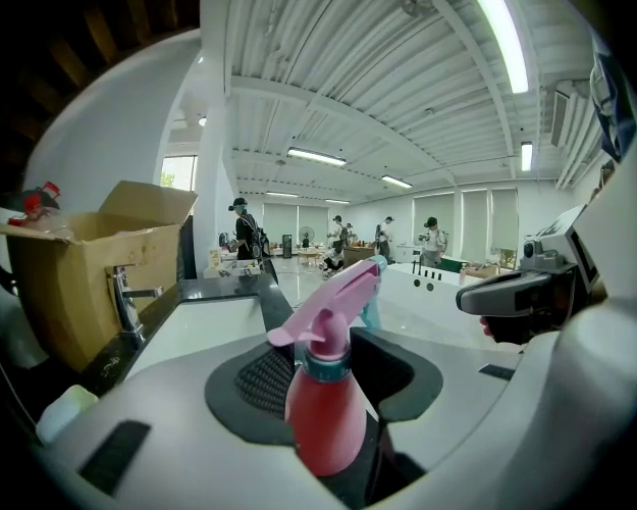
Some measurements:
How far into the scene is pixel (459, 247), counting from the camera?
3.40 meters.
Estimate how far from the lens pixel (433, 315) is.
Roughly 1.60 meters.
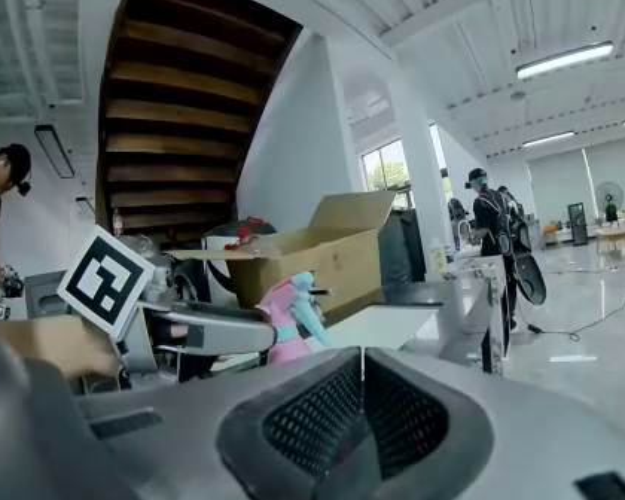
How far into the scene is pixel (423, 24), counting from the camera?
1.10 meters.
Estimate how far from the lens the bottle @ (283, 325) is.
Roughly 0.24 meters.
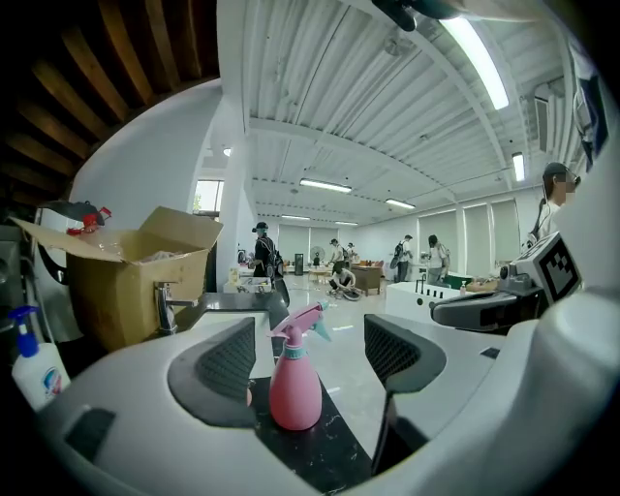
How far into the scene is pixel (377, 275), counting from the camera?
3.54 meters.
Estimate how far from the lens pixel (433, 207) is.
Roughly 3.65 meters.
